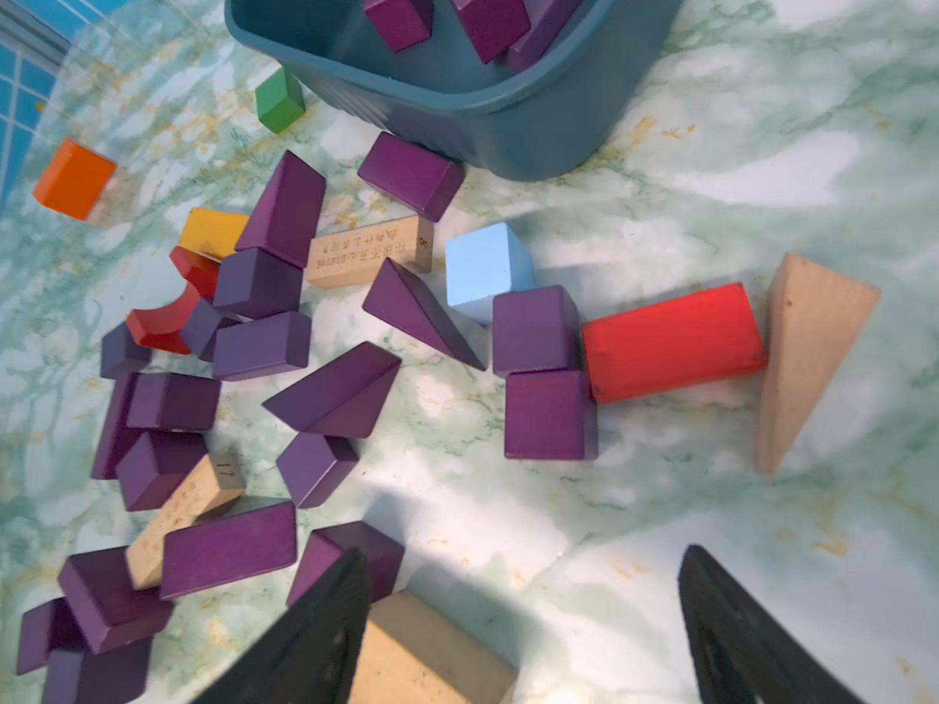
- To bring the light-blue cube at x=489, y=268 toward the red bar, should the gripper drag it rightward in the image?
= yes
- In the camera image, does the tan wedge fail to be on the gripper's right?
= no
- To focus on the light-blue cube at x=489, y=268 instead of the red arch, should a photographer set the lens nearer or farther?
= nearer
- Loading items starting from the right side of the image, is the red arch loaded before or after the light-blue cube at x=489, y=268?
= after
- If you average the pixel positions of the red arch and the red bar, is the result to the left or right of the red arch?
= right
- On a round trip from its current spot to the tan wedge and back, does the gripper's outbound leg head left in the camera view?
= no
